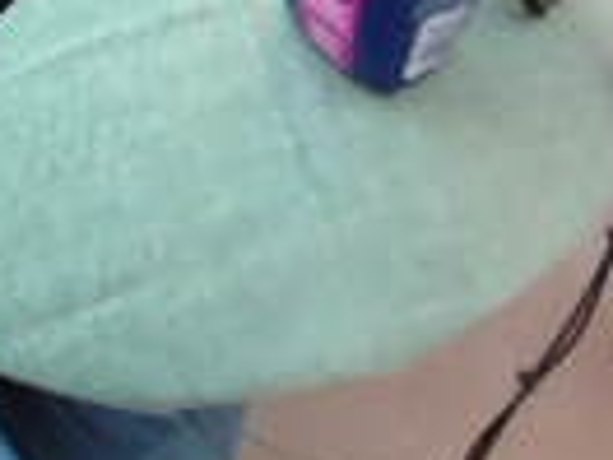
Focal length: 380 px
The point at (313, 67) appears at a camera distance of 16.9 centimetres.
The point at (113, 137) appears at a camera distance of 14.3 centimetres.
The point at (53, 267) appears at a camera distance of 12.7 centimetres.
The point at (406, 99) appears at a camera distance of 17.9 centimetres.
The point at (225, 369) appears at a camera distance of 13.4 centimetres.
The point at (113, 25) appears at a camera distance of 15.3 centimetres.
